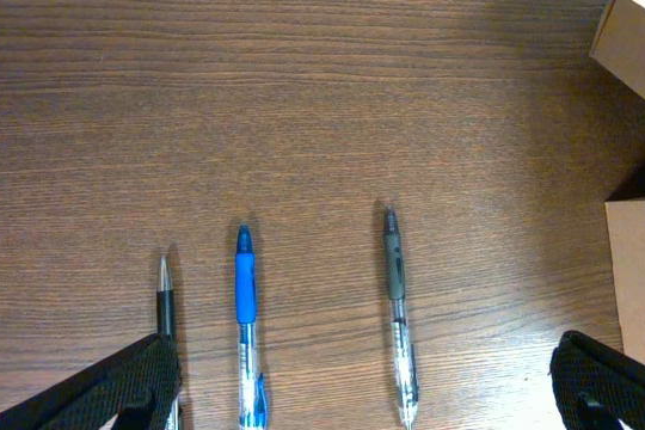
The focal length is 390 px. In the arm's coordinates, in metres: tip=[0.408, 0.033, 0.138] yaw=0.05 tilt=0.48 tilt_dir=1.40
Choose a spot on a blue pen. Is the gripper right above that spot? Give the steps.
Blue pen: at (252, 378)
Going straight down, the gripper lands at: (342, 272)
Offset right in the picture ≈ -0.053 m
Offset up in the picture ≈ -0.063 m
Picture right, in the arm's axes = (cos(yaw), sin(yaw)) = (cos(0.05), sin(0.05)) = (0.999, 0.050)
Picture up, in the arm's axes = (-sin(yaw), cos(yaw)) = (-0.050, 0.999)
Move = offset right * picture right + offset up * picture up = -0.053 * (0.999, 0.050) + (-0.063) * (-0.050, 0.999) = (-0.050, -0.066) m
Goal = tip + move = (0.408, 0.033) + (-0.050, -0.066) = (0.358, -0.033) m
Length of the move = sqrt((-0.050)^2 + (-0.066)^2) = 0.083 m
Lined up (within 0.02 m)? 0.083 >= 0.02, so no
